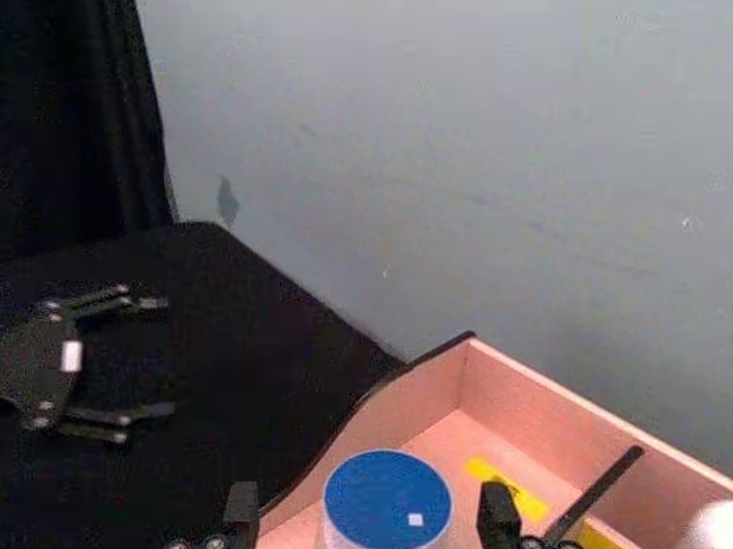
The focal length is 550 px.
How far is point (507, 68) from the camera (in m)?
0.337
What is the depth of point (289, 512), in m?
0.280
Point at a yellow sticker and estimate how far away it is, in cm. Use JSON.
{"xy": [531, 506], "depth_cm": 28.8}
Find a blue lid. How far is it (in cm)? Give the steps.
Pixel: (389, 502)
Edges: (325, 501), (450, 501)
Size in pixels = 450 - 325 = 125 px
True size: about 4.8 cm
Depth = focal length * true size / size in pixels = 550 * 4.8 / 125 = 21.1 cm
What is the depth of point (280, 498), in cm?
27.3
